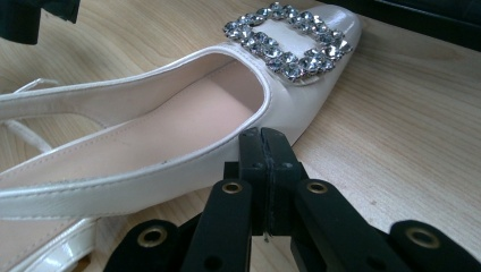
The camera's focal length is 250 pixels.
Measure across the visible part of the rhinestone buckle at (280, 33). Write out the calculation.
True size ≈ 5.0 cm
Opposite edges: (250, 13), (332, 68)
Apparent size = √((332 − 250)² + (68 − 13)²) = 99 px
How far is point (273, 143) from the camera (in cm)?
9.0
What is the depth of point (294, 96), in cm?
10.0
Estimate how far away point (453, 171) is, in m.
0.108
